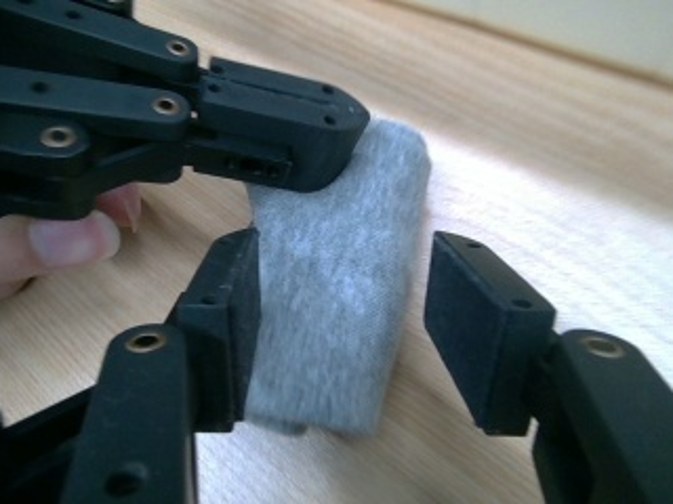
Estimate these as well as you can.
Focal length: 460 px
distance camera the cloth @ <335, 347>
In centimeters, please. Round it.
11 centimeters.
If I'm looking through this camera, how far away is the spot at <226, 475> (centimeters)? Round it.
12 centimeters.
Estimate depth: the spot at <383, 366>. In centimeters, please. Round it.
11 centimeters.
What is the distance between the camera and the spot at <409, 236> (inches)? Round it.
5 inches.
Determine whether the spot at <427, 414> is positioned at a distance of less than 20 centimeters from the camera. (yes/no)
Yes.
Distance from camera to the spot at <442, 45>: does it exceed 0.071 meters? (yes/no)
Yes.
